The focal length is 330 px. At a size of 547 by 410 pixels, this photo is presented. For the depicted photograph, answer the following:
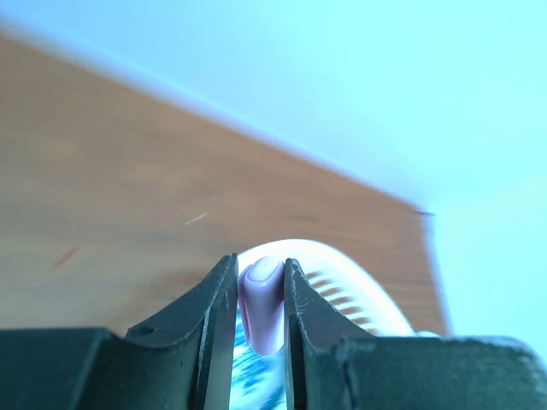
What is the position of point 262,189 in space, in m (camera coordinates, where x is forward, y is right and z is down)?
(0.640, -0.031, -0.036)

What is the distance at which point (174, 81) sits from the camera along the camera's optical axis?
522 mm

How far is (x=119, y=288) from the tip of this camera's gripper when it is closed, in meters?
0.33

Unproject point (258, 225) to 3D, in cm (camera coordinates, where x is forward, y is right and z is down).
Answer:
(59.6, -3.6, 3.2)

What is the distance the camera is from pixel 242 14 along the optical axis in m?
0.44

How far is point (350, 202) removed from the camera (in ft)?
2.68

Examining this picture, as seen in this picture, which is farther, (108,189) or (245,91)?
(245,91)

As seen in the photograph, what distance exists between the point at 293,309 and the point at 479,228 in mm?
980

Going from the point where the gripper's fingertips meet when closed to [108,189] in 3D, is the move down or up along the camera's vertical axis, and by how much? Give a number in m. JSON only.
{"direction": "up", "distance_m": 0.050}

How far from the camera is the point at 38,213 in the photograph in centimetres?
38.5

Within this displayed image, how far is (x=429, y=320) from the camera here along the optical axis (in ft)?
2.73

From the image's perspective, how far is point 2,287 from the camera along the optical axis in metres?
0.34

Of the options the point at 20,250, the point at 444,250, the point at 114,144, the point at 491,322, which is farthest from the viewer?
the point at 444,250

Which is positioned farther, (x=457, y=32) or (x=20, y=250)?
(x=457, y=32)

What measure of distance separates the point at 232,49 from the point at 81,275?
36.3 centimetres

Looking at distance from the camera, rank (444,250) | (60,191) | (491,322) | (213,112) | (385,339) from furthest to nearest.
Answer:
(444,250) > (491,322) > (213,112) > (60,191) > (385,339)

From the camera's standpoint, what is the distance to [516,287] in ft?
2.63

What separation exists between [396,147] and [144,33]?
0.54 meters

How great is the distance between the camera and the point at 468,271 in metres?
0.90

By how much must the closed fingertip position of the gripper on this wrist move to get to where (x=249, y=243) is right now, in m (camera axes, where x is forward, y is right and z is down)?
(0.420, -0.041, 0.037)

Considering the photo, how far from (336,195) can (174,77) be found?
1.439 ft

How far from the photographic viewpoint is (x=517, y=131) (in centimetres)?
72.5

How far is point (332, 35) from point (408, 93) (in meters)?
0.20

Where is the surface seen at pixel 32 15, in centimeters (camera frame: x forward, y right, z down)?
(41.4, -31.0, -24.1)

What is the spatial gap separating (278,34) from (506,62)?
39.0 centimetres

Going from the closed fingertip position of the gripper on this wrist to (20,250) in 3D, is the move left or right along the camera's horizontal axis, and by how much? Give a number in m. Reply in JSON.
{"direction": "left", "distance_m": 0.274}

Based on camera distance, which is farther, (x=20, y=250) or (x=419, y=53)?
(x=419, y=53)
